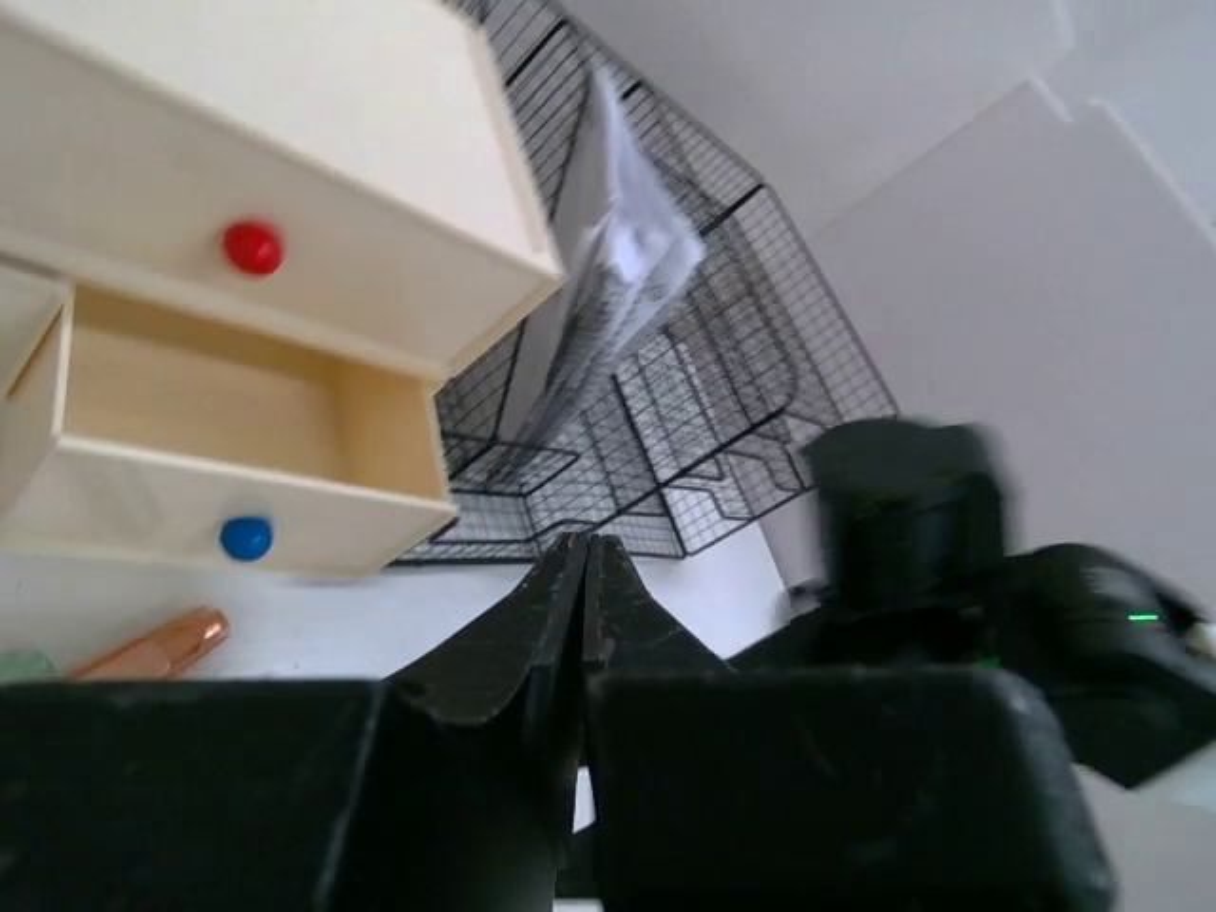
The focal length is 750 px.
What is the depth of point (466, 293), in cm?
30.7
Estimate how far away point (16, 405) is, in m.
0.265
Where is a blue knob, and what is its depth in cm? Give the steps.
Position in the image: (247, 536)
Opposite edges: (219, 539), (272, 539)
Span in pixels = 272 - 219 = 53 px
True span ≈ 1.9 cm
Depth = focal length * true span / span in pixels = 750 * 1.9 / 53 = 26.9 cm
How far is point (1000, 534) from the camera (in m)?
0.260
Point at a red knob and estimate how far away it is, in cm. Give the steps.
Position in the image: (251, 242)
Opposite edges: (225, 248), (284, 248)
Span in pixels = 284 - 225 = 59 px
True span ≈ 1.8 cm
Depth = focal length * true span / span in pixels = 750 * 1.8 / 59 = 22.9 cm
